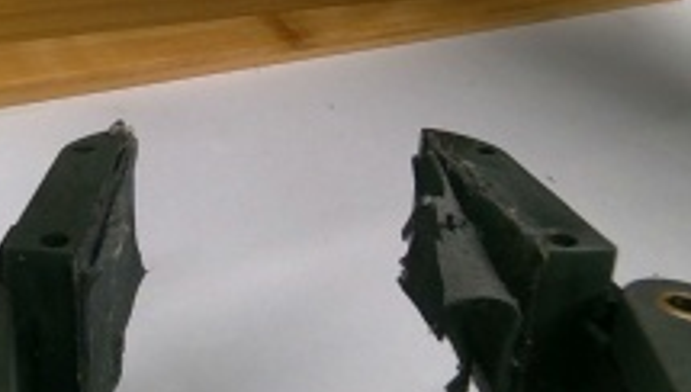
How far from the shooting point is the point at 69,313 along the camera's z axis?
0.070 m

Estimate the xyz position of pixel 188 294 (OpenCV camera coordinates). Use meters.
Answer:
(-0.042, 0.026, 0.184)

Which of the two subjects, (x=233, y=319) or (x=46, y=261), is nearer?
(x=46, y=261)

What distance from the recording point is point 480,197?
0.091m

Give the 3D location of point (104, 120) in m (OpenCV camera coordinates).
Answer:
(-0.079, -0.025, 0.219)

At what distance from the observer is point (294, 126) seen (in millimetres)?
250

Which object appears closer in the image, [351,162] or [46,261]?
[46,261]

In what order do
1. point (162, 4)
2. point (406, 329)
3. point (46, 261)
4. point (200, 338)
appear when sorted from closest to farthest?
point (46, 261) < point (200, 338) < point (406, 329) < point (162, 4)

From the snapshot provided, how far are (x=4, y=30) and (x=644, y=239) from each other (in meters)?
0.239

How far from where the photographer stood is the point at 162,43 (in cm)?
24.2

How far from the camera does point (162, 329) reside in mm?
174

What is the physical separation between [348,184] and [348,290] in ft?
0.146

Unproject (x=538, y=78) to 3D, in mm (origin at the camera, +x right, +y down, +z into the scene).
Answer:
(86, -54, 335)

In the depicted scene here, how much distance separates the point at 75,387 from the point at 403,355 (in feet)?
0.437

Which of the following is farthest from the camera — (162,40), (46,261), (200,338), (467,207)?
(162,40)

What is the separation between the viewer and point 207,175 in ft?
0.714

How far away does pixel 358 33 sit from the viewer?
0.968 ft

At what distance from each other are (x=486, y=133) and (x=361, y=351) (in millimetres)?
128

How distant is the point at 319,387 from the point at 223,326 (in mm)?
29

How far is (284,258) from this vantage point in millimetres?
205

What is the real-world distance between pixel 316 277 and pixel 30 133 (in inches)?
3.87

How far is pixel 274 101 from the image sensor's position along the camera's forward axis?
25.6 centimetres

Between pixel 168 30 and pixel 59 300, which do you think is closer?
pixel 59 300
